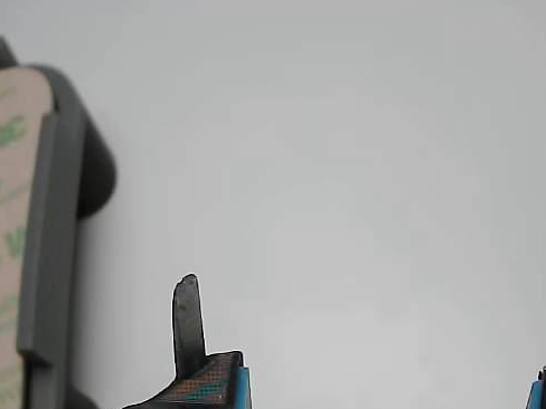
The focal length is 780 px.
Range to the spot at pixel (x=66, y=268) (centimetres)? Looks like 26.8 cm.
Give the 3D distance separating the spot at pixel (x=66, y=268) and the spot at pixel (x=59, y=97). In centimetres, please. 7.2 cm or so.
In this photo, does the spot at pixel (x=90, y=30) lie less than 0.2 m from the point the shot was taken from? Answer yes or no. no
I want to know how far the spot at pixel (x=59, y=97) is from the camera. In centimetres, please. It's roughly 29.5 cm from the lens.
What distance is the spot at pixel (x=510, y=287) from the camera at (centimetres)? Maybe 30.8 cm.
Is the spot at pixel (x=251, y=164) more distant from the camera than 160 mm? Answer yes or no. yes
